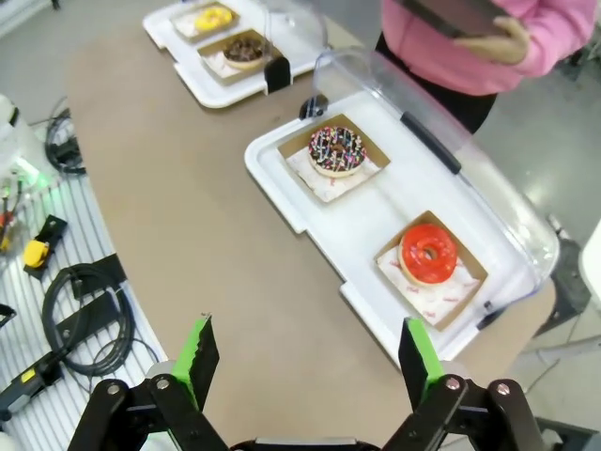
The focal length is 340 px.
Operator: Is a leftward sweep from the image centre the one that risks meeting the red-glazed donut seen at <426, 249>?
Robot: no
Operator: If the robot turns its camera a little to the right, does the box seen at <479, 274> move toward the middle of the view?
Robot: yes
Operator: Is the left half of the image free of the part of the box seen at <479, 274>?
Robot: yes
Operator: Does a leftward nudge carry the red-glazed donut seen at <426, 249> toward the centre or away from the centre of the image?
Robot: toward the centre
